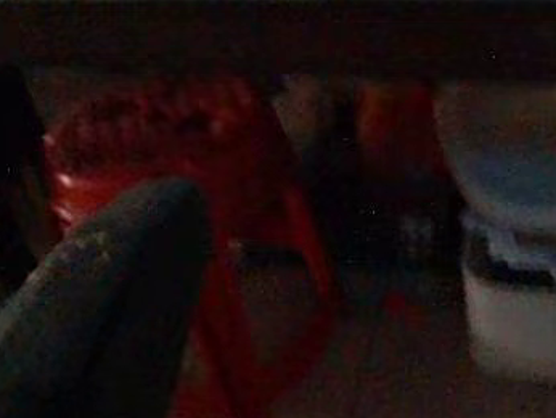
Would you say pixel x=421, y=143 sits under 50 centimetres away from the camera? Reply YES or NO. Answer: NO
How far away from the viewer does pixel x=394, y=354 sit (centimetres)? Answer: That's 102.8 centimetres.
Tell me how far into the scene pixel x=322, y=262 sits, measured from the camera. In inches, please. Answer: It's about 41.4 inches away.
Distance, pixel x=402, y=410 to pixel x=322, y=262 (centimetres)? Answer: ~25.6 centimetres
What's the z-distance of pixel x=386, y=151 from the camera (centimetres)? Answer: Roughly 91.3 centimetres from the viewpoint.
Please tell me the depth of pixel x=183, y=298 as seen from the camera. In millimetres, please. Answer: Roughly 89 millimetres from the viewpoint.
